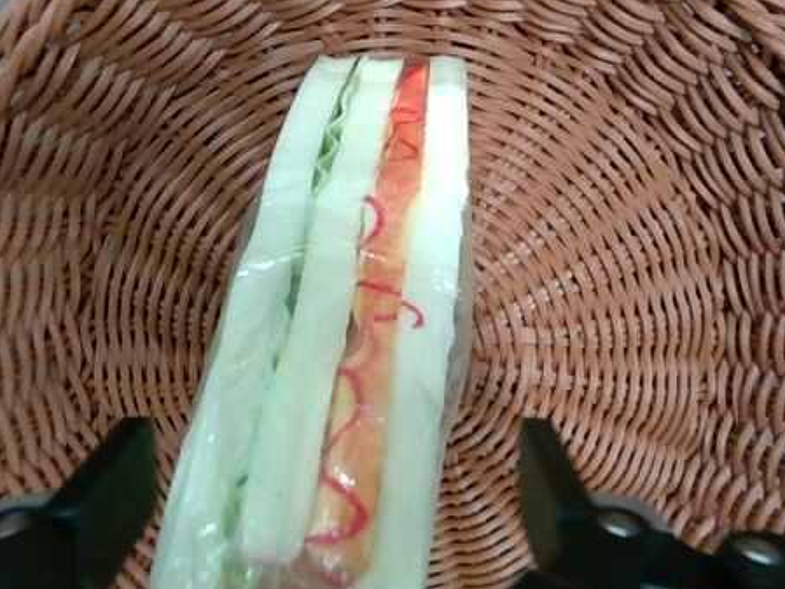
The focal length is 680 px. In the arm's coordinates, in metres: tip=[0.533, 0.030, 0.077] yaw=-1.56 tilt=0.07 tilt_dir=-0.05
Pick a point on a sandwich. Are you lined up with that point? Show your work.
Sandwich: pixel (354, 367)
Going straight down, the gripper lands at: (342, 434)
Offset right in the picture: about 0.004 m
Offset up in the picture: about 0.024 m
Picture right, in the arm's axes = (cos(yaw), sin(yaw)) = (cos(-1.56), sin(-1.56)) = (0.011, -1.000)
Picture up, in the arm's axes = (-sin(yaw), cos(yaw)) = (1.000, 0.011)
Move = offset right * picture right + offset up * picture up = 0.004 * (0.011, -1.000) + 0.024 * (1.000, 0.011) = (0.024, -0.004) m
Goal = tip + move = (0.533, 0.030) + (0.024, -0.004) = (0.557, 0.026) m
Length of the move = sqrt(0.024^2 + (-0.004)^2) = 0.024 m
Lined up (within 0.02 m)? 0.024 >= 0.02, so no
